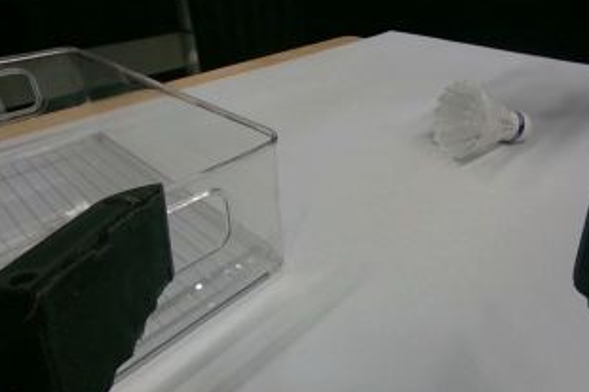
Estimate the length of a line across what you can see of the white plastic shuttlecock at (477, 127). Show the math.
Physical size ≈ 5.1 cm
Edges: (458, 158), (493, 101)
Size in the image = √((493 - 458)² + (158 - 101)²) = 67 px
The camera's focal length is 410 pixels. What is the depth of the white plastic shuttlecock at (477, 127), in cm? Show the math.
Distance = focal length · physical size / size in the image = 410 · 5.1 / 67 = 31.2 cm
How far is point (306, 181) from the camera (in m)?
0.305
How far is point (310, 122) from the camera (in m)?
0.397
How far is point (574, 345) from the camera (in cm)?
18.6
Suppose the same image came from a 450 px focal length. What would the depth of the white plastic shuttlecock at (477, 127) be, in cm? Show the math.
Distance = focal length · physical size / size in the image = 450 · 5.1 / 67 = 34.3 cm
